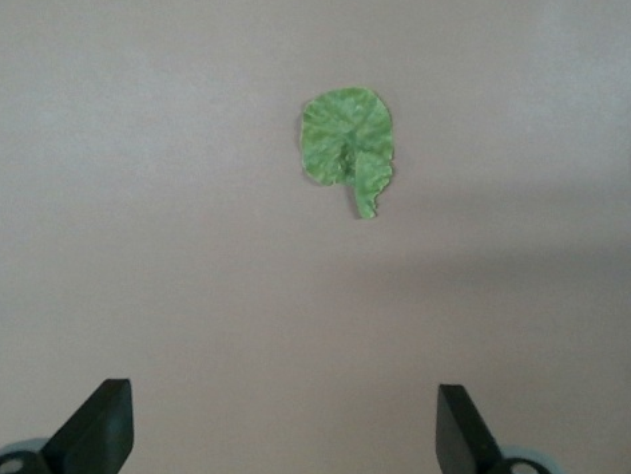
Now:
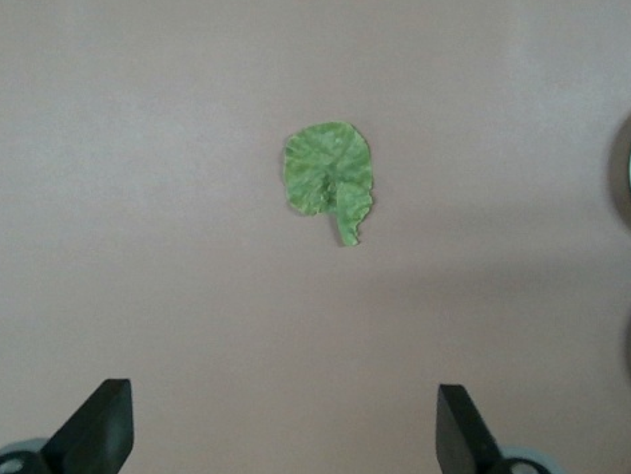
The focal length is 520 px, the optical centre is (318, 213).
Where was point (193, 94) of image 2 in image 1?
[207, 52]
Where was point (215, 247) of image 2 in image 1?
[226, 215]
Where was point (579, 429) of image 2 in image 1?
[593, 413]
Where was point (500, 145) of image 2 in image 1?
[528, 118]
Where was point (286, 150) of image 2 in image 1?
[304, 116]
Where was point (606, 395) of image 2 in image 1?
[622, 380]
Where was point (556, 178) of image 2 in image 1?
[585, 155]
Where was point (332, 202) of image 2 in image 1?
[349, 172]
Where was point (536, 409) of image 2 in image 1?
[551, 391]
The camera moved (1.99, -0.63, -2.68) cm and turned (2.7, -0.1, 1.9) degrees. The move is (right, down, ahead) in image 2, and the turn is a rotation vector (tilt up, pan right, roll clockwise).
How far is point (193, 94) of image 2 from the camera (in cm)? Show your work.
In image 1: (207, 52)
Lens distortion: small
Corrected for the turn = (207, 52) rotated by (-2.7, 0.1, -1.9) degrees = (205, 82)
Disparity in x = 205 − 193 = 12 px
Pixels from centre = 205 − 318 = -113 px
Depth = (focal length × move right − pixels from centre × move ahead) / disparity = (520 × 1.99 − (-113) × (-2.68)) / 12 = (1034.8 − 302.84) / 12 = 731.96 / 12 = 61.0 cm
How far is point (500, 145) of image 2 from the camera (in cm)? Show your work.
In image 1: (528, 118)
Lens distortion: small
Corrected for the turn = (528, 118) rotated by (-2.7, 0.1, -1.9) degrees = (525, 136)
Disparity in x = 525 − 500 = 25 px
Pixels from centre = 525 − 318 = 207 px
Depth = (focal length × move right − pixels from centre × move ahead) / disparity = (520 × 1.99 − 207 × (-2.68)) / 25 = (1034.8 − (-554.76)) / 25 = 1589.56 / 25 = 63.6 cm
